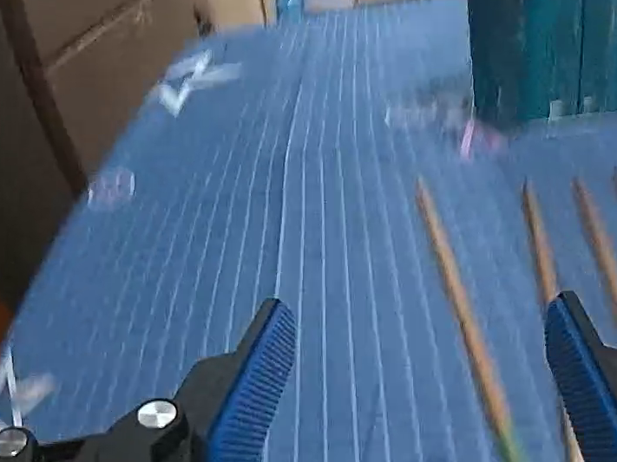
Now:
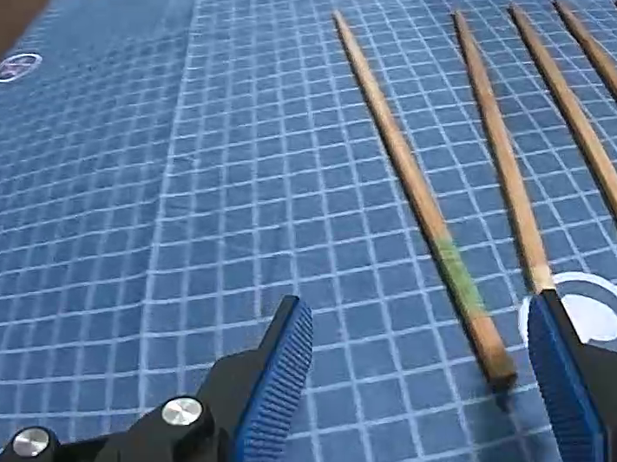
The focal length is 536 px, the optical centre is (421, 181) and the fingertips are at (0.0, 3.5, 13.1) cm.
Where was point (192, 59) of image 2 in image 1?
[286, 218]
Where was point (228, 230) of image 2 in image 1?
[330, 410]
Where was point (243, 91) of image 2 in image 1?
[336, 262]
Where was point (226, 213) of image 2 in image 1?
[327, 393]
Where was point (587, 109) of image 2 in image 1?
out of view
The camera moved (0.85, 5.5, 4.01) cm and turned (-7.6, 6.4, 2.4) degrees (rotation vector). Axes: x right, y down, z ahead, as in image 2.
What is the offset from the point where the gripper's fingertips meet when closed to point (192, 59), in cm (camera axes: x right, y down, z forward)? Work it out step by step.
Match in image 1: (286, 218)
Lens distortion: too large to triangulate
Depth by eye ≈ 27.5 cm
Right of the camera ≈ -12.8 cm
Down from the camera ≈ -6.8 cm
From the fingertips = (right, down, depth) - fingertips = (-12.8, -6.8, 27.5) - (0.0, 3.5, 13.1) = (-12.8, -10.3, 14.4) cm
Between the fingers? no
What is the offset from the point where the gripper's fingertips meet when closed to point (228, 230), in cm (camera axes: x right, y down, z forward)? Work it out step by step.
Match in image 1: (330, 410)
Lens distortion: too large to triangulate
Depth by eye ≈ 18.0 cm
Right of the camera ≈ -6.8 cm
Down from the camera ≈ 1.7 cm
From the fingertips = (right, down, depth) - fingertips = (-6.8, 1.7, 18.0) - (0.0, 3.5, 13.1) = (-6.8, -1.8, 4.9) cm
Between the fingers? no
